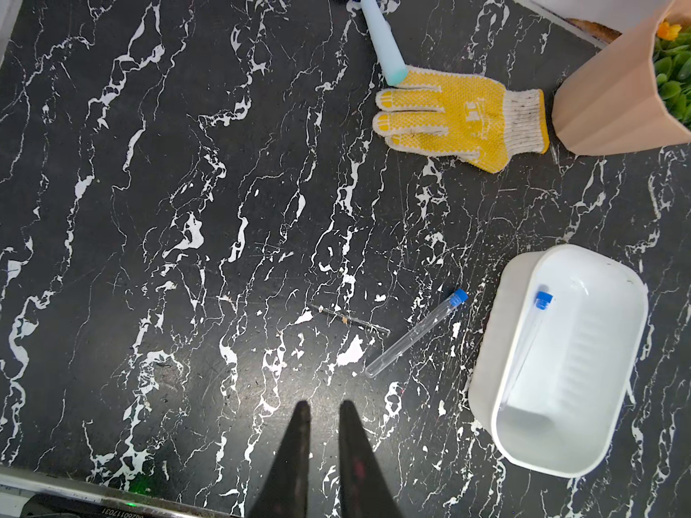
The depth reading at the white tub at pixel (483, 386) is three hundred seventy millimetres.
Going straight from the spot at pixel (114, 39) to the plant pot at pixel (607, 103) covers five hundred forty-four millimetres.
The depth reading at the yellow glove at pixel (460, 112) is three hundred seventy-three millimetres.
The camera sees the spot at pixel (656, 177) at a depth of four hundred fifty-six millimetres.
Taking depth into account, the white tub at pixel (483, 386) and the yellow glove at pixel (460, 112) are three hundred twenty millimetres apart.
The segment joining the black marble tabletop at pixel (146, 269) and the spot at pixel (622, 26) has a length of six hundred ninety-six millimetres.
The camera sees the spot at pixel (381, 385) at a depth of three hundred seventy-nine millimetres.
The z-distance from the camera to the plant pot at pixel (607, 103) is three hundred thirty-three millimetres.
